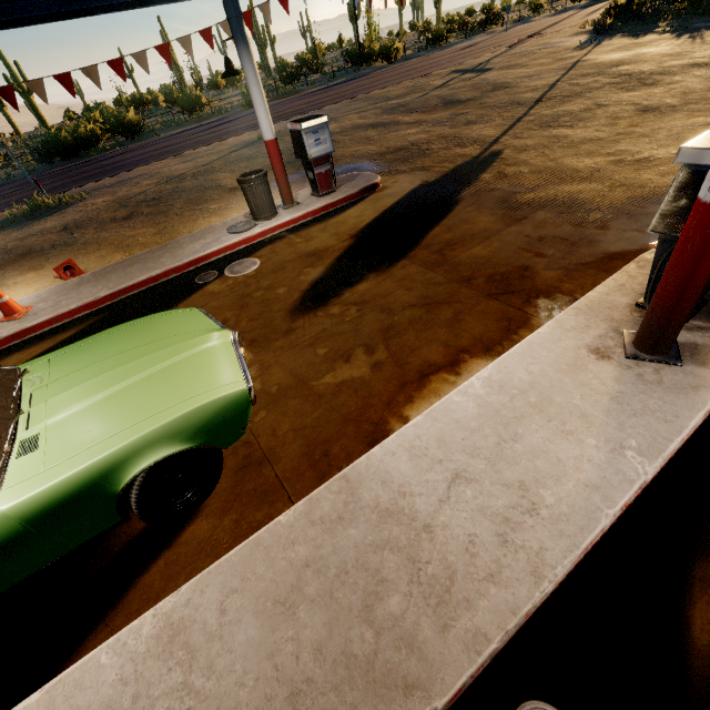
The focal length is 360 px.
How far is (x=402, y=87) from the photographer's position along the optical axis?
18.3 m

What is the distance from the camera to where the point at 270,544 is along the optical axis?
8.46 ft

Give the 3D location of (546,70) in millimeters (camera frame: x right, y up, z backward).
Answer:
(8023, 11930, -14883)

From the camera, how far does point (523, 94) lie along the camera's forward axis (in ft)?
42.0

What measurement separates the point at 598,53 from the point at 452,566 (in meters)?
21.6

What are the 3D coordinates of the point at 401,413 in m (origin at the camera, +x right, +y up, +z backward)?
(0.45, -0.57, -3.50)

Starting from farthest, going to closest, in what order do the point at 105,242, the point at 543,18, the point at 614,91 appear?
the point at 543,18 > the point at 614,91 > the point at 105,242

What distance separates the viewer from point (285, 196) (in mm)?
8055

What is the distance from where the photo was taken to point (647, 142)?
7773 millimetres

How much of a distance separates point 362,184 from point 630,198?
5.35 meters

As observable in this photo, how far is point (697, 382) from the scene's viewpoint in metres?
2.96

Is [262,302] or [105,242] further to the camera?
[105,242]

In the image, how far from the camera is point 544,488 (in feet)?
8.31

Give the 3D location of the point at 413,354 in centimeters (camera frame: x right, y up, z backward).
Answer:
(67, 1, -410)

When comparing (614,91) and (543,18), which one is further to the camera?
(543,18)

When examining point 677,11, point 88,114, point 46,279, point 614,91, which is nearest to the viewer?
point 46,279

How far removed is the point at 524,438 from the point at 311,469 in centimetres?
183

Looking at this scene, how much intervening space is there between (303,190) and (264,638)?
29.8 ft

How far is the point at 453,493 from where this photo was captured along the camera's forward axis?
8.61ft

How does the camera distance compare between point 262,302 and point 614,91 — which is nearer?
point 262,302

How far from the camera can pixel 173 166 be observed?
44.7 ft

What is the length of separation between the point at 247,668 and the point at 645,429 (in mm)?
3184

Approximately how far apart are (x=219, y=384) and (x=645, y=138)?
10.4 metres
